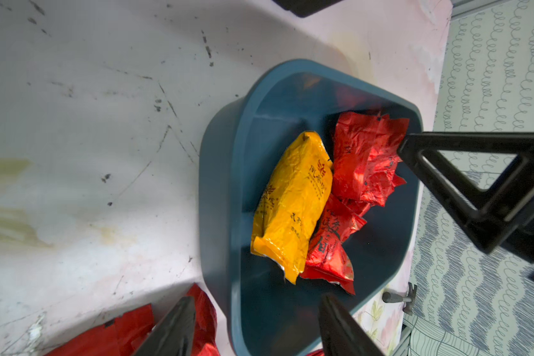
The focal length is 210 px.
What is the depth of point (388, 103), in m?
0.18
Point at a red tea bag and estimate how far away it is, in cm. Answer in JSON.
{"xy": [328, 262], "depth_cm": 18.8}
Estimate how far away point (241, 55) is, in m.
0.16
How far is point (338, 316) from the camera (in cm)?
7.6
